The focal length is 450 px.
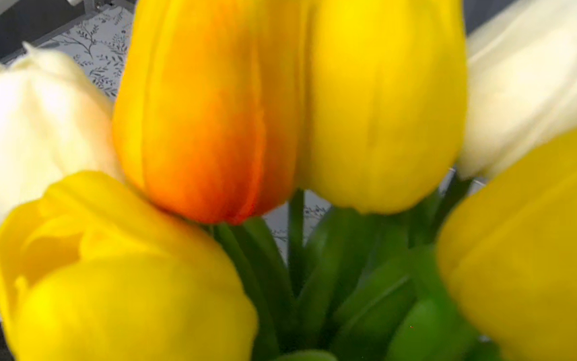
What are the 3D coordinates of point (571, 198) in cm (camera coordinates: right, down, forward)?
(3.8, 0.2, 7.6)

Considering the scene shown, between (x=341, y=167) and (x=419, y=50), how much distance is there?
0.070ft

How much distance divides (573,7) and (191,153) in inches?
2.90

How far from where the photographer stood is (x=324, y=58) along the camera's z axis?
76 mm

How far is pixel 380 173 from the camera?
0.083 meters

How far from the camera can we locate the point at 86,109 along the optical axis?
0.084 metres

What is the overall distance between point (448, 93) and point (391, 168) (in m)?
0.014

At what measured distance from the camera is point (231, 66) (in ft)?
0.219

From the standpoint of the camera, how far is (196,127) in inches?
2.72

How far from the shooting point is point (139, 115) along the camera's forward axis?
7.0 centimetres

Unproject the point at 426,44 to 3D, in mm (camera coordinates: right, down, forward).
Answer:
(20, -20, 76)

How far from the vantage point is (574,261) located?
0.076m

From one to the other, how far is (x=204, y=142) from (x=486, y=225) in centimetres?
4.7

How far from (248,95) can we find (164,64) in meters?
0.014

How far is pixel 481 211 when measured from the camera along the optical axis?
0.086 meters

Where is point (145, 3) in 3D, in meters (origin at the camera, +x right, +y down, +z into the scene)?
(-0.024, -0.028, 0.071)

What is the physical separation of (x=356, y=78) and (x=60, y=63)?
60mm

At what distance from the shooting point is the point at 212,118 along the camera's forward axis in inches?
2.71
